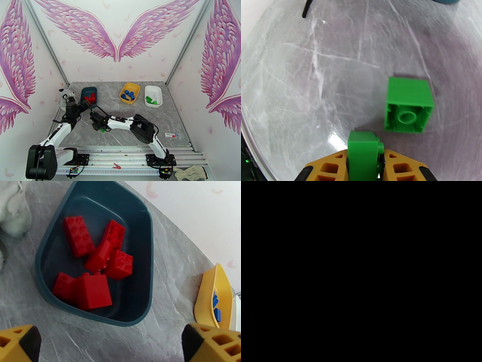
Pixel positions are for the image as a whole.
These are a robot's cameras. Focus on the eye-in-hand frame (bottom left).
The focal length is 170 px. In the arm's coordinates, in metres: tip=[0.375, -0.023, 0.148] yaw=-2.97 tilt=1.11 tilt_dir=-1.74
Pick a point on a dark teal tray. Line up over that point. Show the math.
Dark teal tray: pixel (145, 220)
Where the gripper would land: (53, 334)
Offset right in the image: about 0.133 m
Offset up in the image: about 0.215 m
Image right, in the arm's axes = (cos(yaw), sin(yaw)) = (cos(-2.97), sin(-2.97)) = (-0.985, -0.171)
Image up, in the arm's axes = (-sin(yaw), cos(yaw)) = (0.171, -0.985)
Move = offset right * image right + offset up * image up = 0.133 * (-0.985, -0.171) + 0.215 * (0.171, -0.985) = (-0.094, -0.235) m
Target = tip + move = (0.375, -0.023) + (-0.094, -0.235) = (0.281, -0.258) m
Distance to move = sqrt((-0.094)^2 + (-0.235)^2) = 0.253 m
Lined up before moving (within 0.02 m)? 0.253 >= 0.02, so no
